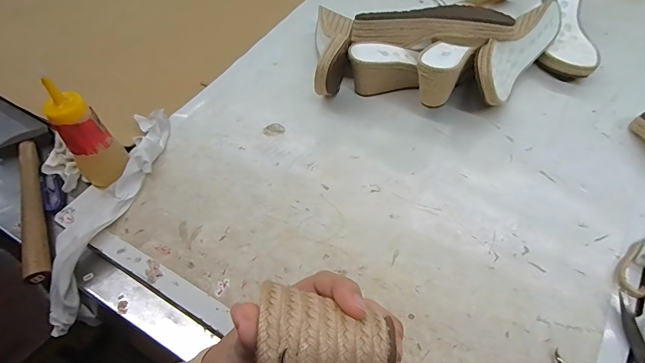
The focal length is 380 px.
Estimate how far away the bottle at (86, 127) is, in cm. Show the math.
Endpoints: (41, 79), (120, 175)
Actual size ≈ 16.0 cm
Size in the image = √((120 − 41)² + (175 − 79)²) = 124 px
Depth = focal length × actual size / size in the image = 380 × 16.0 / 124 = 49.0 cm
